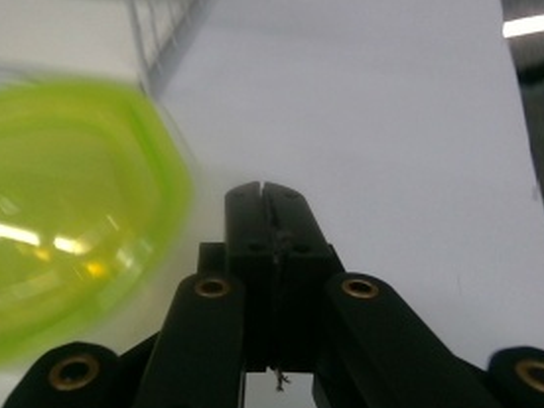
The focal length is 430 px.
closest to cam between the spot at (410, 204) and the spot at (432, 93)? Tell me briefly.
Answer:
The spot at (410, 204) is closest.
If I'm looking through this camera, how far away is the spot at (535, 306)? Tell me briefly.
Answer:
The depth is 17.6 centimetres.
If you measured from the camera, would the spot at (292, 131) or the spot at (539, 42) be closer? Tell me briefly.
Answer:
That's the spot at (292, 131).
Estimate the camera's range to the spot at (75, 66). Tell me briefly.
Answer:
It's roughly 22.4 centimetres from the lens.
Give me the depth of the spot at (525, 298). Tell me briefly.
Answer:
Somewhere near 17.8 centimetres.
